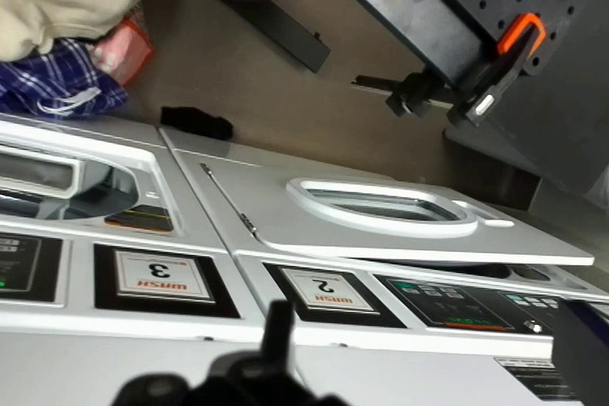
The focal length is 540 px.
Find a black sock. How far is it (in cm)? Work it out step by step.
Pixel: (197, 121)
Edge pixels: (161, 113), (233, 130)
Size in pixels = √((233 - 161)² + (130 - 113)²) = 74 px
Physical size ≈ 17.8 cm
Depth = focal length · physical size / size in pixels = 540 · 17.8 / 74 = 129.9 cm
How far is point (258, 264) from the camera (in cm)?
60.1
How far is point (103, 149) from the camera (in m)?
0.956
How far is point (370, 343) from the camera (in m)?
0.504
